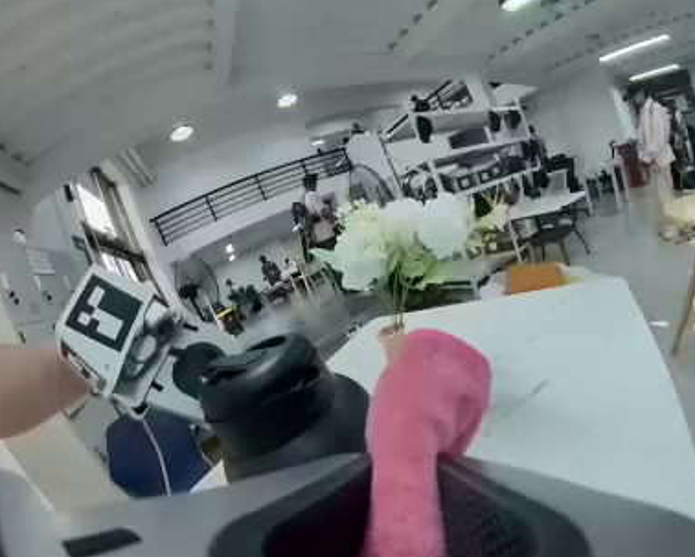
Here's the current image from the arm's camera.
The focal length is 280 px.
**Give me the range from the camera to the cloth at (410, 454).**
About 3.3 inches.

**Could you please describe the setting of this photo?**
A large indoor workspace

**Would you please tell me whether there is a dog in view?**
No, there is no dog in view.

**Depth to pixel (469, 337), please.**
About 20.0 inches.

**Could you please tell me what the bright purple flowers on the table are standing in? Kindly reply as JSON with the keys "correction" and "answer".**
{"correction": "The flowers are white and pale green, not bright purple.", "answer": "They appear to be in a small pinkish-brown pot or vase."}

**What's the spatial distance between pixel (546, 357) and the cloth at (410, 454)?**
About 14.7 inches.

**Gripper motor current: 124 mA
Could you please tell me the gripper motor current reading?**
124 mA

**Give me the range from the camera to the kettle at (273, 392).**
About 6.7 inches.

